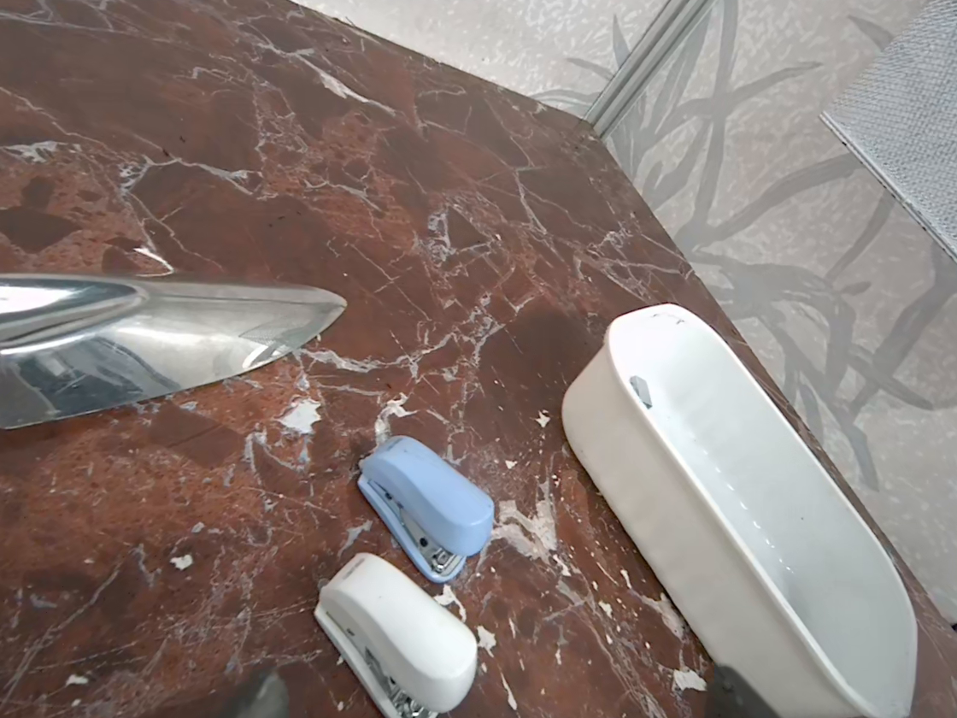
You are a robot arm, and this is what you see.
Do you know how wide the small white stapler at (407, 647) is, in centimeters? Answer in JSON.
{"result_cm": 4.1}
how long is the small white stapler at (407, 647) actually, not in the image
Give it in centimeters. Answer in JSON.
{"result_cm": 5.8}
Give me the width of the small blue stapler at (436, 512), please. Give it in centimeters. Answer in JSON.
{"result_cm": 5.8}
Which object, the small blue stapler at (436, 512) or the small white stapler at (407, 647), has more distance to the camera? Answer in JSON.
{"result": "small blue stapler"}
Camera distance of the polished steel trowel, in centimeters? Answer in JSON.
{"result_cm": 20.7}
